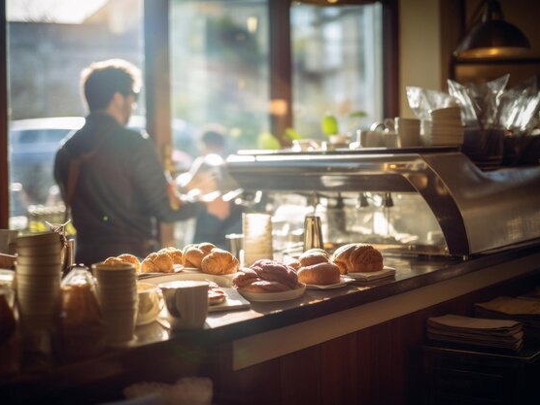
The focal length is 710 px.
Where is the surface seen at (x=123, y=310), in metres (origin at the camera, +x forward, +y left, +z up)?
(1.57, 0.32, -0.24)

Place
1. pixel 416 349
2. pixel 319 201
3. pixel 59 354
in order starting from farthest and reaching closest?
pixel 319 201 > pixel 416 349 > pixel 59 354

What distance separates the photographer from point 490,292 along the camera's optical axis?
121 inches

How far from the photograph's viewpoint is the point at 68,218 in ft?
11.7

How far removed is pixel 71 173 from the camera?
330 cm

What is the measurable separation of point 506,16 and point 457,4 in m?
0.38

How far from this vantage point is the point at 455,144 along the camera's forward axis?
294 cm

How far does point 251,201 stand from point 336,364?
4.56 feet

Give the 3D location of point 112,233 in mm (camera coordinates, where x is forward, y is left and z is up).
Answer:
(3350, 748, -147)

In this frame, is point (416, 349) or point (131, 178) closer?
point (416, 349)

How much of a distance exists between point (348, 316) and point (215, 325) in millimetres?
634

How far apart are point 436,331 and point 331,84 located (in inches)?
127

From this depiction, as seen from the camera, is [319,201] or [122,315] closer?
[122,315]

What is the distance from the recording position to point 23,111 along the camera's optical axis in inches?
160

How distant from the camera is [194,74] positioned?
474 cm

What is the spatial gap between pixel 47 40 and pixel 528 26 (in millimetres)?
3486

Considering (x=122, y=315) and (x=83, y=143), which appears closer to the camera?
(x=122, y=315)

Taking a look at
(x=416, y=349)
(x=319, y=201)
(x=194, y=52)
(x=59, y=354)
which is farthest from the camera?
(x=194, y=52)

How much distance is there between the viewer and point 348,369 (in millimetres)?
2290

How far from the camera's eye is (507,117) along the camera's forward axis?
338cm

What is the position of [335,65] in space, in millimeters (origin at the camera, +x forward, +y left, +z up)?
(5533, -511, 1068)

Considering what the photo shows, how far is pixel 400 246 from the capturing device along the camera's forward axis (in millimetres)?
2917

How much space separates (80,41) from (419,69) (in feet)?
8.32
